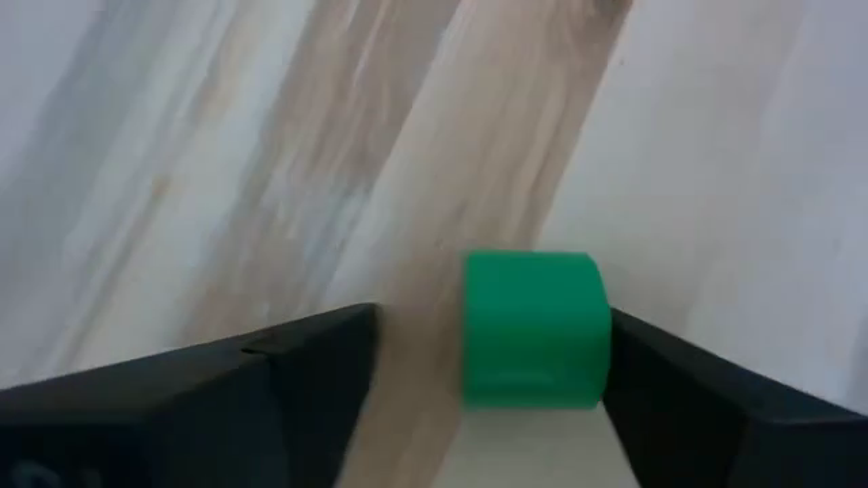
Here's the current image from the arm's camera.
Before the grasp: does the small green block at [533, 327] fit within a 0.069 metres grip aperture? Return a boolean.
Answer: true
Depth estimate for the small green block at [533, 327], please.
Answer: approximately 0.090 metres
